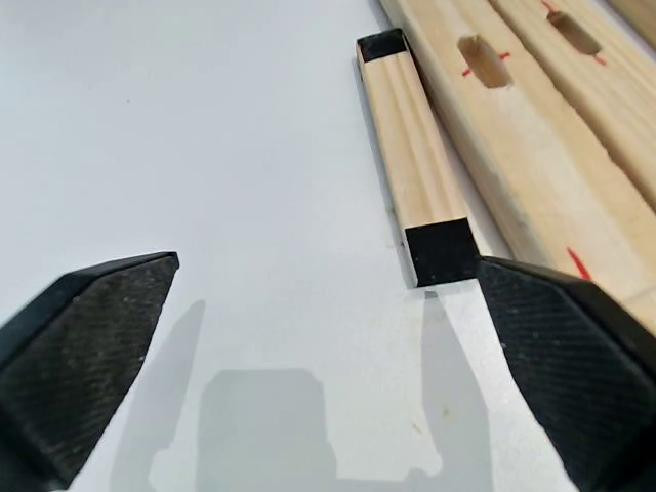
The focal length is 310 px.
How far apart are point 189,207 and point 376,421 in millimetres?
127

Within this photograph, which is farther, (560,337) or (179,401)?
(179,401)

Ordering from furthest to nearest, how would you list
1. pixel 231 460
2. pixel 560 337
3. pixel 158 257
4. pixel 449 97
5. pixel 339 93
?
pixel 339 93
pixel 449 97
pixel 231 460
pixel 158 257
pixel 560 337

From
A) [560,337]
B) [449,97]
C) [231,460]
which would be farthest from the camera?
[449,97]

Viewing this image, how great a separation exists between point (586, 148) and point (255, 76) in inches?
6.59

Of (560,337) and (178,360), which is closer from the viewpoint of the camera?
(560,337)

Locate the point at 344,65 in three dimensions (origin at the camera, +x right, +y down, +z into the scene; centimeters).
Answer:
(1.1, -10.6, 17.6)

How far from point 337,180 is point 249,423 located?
10.7 centimetres

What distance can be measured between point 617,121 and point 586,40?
1.90 inches

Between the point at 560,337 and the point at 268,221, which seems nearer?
the point at 560,337

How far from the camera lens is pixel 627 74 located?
12.2cm

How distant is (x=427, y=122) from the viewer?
13.7 centimetres

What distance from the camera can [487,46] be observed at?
139mm

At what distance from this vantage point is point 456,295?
4.65 inches

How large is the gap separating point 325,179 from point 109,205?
116 millimetres

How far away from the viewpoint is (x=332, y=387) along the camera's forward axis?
11.3cm

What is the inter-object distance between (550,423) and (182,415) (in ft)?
0.385

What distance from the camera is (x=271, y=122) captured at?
0.168 metres

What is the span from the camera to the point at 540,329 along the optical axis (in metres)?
0.068

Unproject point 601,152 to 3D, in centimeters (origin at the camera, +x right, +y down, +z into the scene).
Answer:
(9.9, -3.6, 11.1)

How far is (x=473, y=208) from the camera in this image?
0.427 feet

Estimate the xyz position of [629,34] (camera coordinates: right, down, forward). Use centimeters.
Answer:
(14.8, -10.7, 14.6)

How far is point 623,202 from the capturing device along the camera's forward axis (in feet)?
0.339
